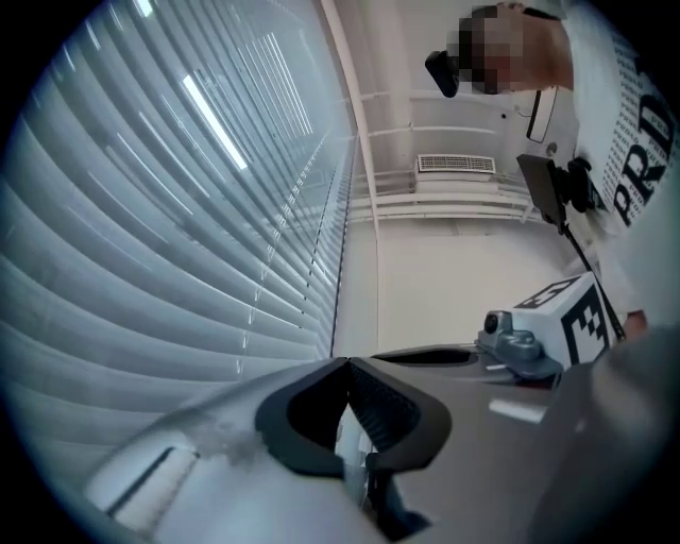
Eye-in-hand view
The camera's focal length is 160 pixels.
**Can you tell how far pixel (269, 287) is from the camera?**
about 158 millimetres

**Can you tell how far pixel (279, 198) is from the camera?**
about 179 millimetres

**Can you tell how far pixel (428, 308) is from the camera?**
about 1543 millimetres

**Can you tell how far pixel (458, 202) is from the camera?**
about 1672 millimetres

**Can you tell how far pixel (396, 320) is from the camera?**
about 1551 millimetres

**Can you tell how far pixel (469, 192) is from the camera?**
about 1555 millimetres

